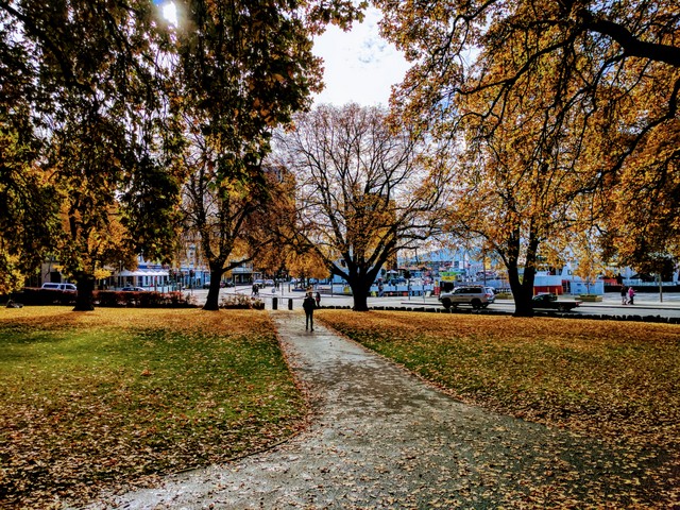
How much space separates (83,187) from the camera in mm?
8742

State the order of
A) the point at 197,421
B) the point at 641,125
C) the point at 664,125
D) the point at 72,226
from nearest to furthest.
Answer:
the point at 197,421 < the point at 664,125 < the point at 641,125 < the point at 72,226

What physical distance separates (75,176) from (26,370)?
5.26 m

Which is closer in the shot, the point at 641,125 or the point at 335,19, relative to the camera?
the point at 335,19

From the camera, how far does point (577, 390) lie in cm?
840

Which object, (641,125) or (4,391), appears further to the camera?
(641,125)

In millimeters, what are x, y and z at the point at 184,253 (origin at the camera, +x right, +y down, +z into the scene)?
(-10794, -111, 27625)

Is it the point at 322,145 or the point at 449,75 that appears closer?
the point at 449,75

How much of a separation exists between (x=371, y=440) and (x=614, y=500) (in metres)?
2.95

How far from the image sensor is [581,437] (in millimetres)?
5957

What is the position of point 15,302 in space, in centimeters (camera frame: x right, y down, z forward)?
(-2588, 377, 3177)

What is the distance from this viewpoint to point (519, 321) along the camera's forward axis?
22.5 m

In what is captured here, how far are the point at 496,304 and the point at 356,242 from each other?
2442 centimetres

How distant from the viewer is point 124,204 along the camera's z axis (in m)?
7.70

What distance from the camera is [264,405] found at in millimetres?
7578

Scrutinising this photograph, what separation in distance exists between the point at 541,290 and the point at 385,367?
44.8m

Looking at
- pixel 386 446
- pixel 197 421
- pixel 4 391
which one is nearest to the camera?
pixel 386 446

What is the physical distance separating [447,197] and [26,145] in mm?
22632

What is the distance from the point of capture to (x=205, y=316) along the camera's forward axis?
24547 millimetres

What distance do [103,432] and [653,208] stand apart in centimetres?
1546

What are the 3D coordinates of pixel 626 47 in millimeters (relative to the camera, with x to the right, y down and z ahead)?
(5354, -3884, 7449)

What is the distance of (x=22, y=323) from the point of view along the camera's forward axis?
18.8 m

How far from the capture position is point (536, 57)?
8.44 meters
